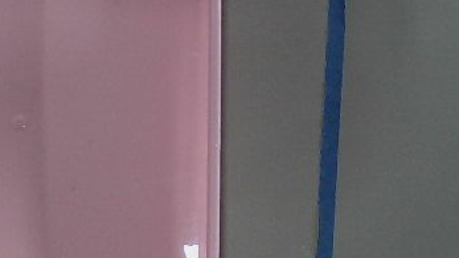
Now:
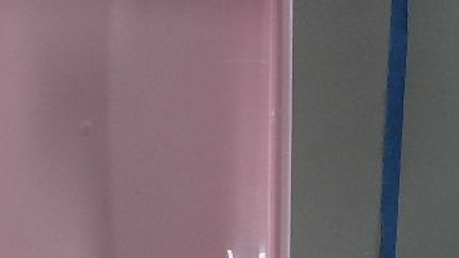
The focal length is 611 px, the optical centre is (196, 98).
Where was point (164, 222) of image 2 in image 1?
[101, 218]
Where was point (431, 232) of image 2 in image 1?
[368, 224]
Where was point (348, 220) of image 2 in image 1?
[286, 213]
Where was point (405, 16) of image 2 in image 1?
[342, 8]
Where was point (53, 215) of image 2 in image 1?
out of view
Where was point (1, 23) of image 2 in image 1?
out of view
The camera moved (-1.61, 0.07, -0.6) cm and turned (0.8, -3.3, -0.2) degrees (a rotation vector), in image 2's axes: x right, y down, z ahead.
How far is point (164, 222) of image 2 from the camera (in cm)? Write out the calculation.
Match in image 1: (101, 218)
Lens distortion: small
Without the rotation = (101, 218) rotated by (-0.8, 3.3, 0.2) degrees = (136, 226)
Parallax in x = 136 − 164 = -28 px
Pixels from centre = 136 − 196 = -60 px
Depth = (focal length × move right − pixels from centre × move ahead) ÷ parallax = (611 × (-1.61) − (-60) × (-0.6)) ÷ (-28) = (-983.71 − 36) ÷ (-28) = -1019.71 ÷ (-28) = 36.4 cm
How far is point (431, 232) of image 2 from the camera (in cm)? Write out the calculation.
Match in image 1: (368, 224)
Lens distortion: small
Without the rotation = (368, 224) rotated by (-0.8, 3.3, 0.2) degrees = (407, 236)
Parallax in x = 407 − 431 = -24 px
Pixels from centre = 407 − 196 = 211 px
Depth = (focal length × move right − pixels from centre × move ahead) ÷ parallax = (611 × (-1.61) − 211 × (-0.6)) ÷ (-24) = (-983.71 − (-126.6)) ÷ (-24) = -857.11 ÷ (-24) = 35.7 cm
